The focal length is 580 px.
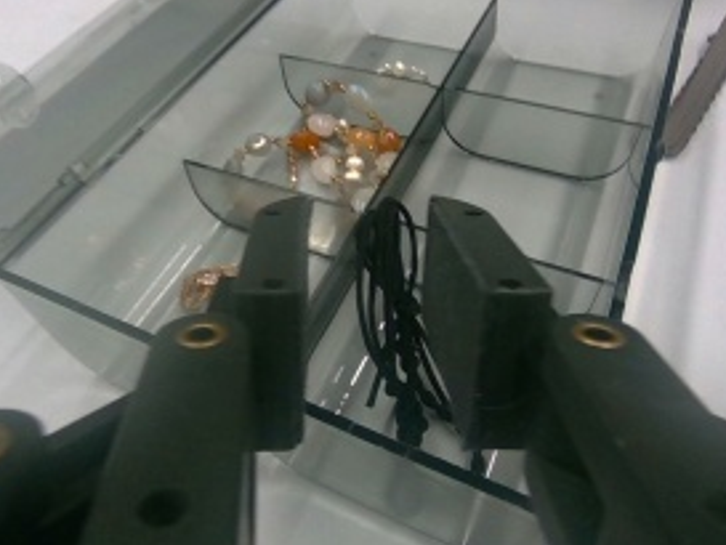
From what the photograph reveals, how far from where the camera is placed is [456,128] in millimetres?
194

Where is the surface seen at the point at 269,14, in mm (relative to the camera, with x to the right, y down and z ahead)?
(-31, -86, 188)

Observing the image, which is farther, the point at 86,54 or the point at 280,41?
the point at 86,54

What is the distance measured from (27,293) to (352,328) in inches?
3.12

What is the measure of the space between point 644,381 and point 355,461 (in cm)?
5.7

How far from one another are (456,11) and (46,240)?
171mm

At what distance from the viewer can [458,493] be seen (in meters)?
0.095

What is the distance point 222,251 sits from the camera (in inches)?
6.98

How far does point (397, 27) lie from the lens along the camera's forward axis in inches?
9.37

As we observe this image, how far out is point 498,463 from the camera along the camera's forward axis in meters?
0.132

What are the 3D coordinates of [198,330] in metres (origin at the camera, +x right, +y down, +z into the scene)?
(-0.021, 0.007, 0.071)

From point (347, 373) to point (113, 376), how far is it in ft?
0.198

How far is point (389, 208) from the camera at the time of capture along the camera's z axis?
152 millimetres

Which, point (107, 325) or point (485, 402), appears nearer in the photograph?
point (485, 402)

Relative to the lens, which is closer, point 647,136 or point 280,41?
point 647,136

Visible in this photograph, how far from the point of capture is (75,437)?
59mm

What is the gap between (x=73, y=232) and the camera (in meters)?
0.138

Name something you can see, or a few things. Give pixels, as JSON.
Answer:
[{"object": "black cord", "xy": [397, 320]}, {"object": "clear compartment box", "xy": [549, 139]}]
